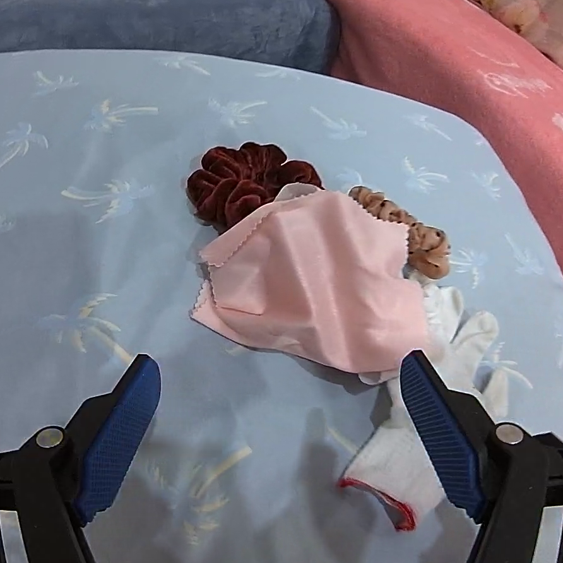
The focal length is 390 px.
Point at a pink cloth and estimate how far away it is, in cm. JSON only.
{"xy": [305, 278], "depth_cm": 17.1}
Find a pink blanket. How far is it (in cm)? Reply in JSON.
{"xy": [537, 136], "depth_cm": 39.3}
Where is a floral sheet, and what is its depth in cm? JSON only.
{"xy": [11, 238], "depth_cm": 18.1}
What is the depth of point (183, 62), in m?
0.318
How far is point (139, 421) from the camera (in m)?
0.094
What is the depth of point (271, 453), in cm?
16.0
